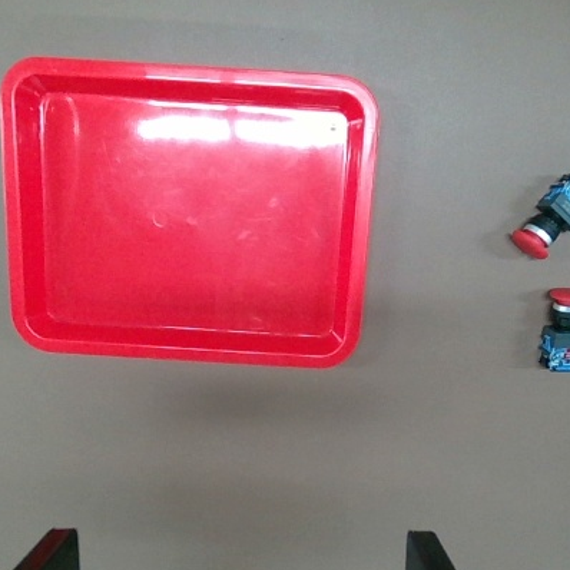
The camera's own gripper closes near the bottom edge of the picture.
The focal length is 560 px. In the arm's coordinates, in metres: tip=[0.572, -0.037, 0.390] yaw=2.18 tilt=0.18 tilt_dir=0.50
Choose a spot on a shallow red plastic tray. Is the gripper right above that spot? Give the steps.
Shallow red plastic tray: pixel (191, 201)
Where the gripper would land: (275, 290)
Offset right in the picture ~ -0.079 m
Offset up in the picture ~ 0.087 m
Picture right, in the arm's axes = (cos(yaw), sin(yaw)) = (cos(2.18), sin(2.18)) = (-0.572, 0.820)
Picture up, in the arm's axes = (-sin(yaw), cos(yaw)) = (-0.820, -0.572)
Move = offset right * picture right + offset up * picture up = -0.079 * (-0.572, 0.820) + 0.087 * (-0.820, -0.572) = (-0.026, -0.115) m
Goal = tip + move = (0.572, -0.037) + (-0.026, -0.115) = (0.546, -0.152) m
Length of the move = sqrt((-0.026)**2 + (-0.115)**2) = 0.118 m
Lined up (within 0.02 m)? 0.118 >= 0.02, so no
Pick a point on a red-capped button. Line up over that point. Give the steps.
Red-capped button: pixel (524, 239)
Where the gripper would land: (275, 290)
Offset right in the picture ~ 0.230 m
Offset up in the picture ~ 0.049 m
Picture right, in the arm's axes = (cos(yaw), sin(yaw)) = (cos(2.18), sin(2.18)) = (-0.572, 0.820)
Picture up, in the arm's axes = (-sin(yaw), cos(yaw)) = (-0.820, -0.572)
Move = offset right * picture right + offset up * picture up = 0.230 * (-0.572, 0.820) + 0.049 * (-0.820, -0.572) = (-0.172, 0.161) m
Goal = tip + move = (0.572, -0.037) + (-0.172, 0.161) = (0.400, 0.124) m
Length of the move = sqrt((-0.172)**2 + 0.161**2) = 0.236 m
Lined up before moving (within 0.02 m)? 0.236 >= 0.02, so no
